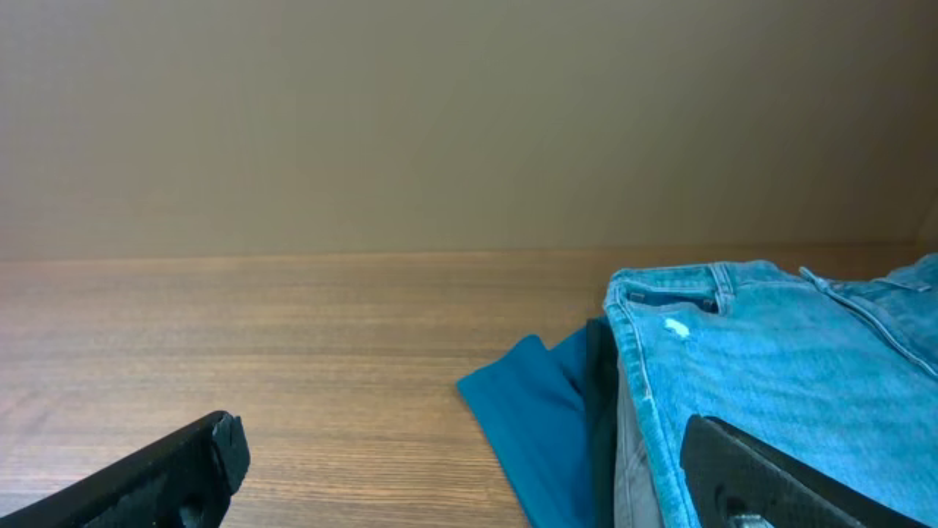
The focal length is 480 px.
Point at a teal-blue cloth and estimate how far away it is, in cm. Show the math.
Pixel: (522, 393)
Opposite edges: (482, 431), (589, 427)
Apparent span = √((589 − 482)² + (431 − 427)²) = 107 px
Physical span ≈ 7.5 cm
Depth = focal length × physical span / apparent span = 480 × 7.5 / 107 = 33.6 cm
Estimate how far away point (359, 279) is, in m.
0.577
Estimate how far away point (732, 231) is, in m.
0.606
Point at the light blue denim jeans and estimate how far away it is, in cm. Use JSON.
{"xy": [767, 349], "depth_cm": 34.8}
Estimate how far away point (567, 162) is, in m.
0.573
